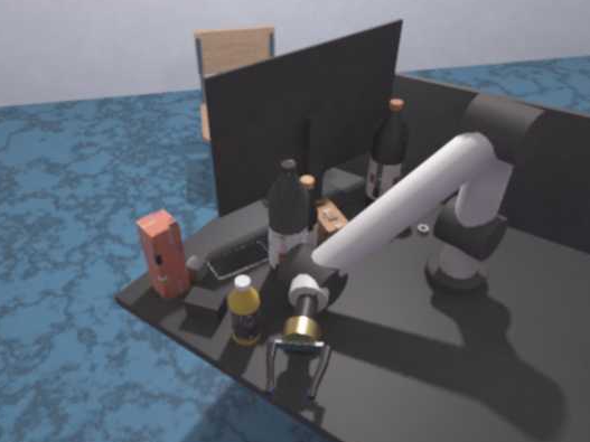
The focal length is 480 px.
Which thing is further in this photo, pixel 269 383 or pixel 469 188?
pixel 469 188

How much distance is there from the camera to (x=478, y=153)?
91.7 centimetres

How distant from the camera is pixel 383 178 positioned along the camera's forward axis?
4.306 feet

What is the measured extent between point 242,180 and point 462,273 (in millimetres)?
564

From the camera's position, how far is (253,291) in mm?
957

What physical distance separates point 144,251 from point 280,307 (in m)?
0.333

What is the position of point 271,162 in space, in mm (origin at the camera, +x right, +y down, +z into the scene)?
(-61, -149, 1240)

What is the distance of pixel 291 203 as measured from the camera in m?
1.011

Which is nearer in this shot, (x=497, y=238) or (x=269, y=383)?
(x=269, y=383)

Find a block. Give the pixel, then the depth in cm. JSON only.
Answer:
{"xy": [197, 267], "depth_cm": 113.9}

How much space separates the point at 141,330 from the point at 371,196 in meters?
1.219

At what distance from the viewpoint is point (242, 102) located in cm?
108.5

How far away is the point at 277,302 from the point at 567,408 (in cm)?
59.8

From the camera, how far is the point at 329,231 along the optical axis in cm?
119.6

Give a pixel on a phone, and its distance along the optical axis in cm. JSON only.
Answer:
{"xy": [239, 261], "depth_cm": 120.6}

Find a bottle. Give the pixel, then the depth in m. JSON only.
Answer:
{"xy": [387, 153], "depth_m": 1.265}

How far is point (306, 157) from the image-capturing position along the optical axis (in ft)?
4.239

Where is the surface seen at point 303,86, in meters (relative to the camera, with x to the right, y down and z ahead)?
(0.020, -0.323, 1.181)

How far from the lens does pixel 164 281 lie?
1.069 meters

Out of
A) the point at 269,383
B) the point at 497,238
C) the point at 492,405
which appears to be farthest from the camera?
the point at 497,238
